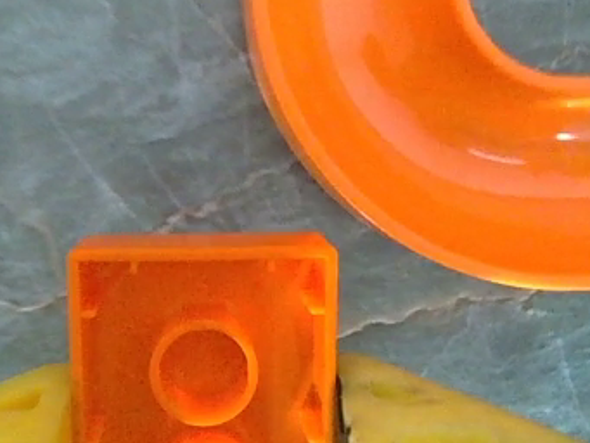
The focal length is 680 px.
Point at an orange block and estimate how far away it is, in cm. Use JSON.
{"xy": [205, 333], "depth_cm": 8.1}
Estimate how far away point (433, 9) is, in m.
0.10
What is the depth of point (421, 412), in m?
0.07
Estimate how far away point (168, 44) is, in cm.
11.6
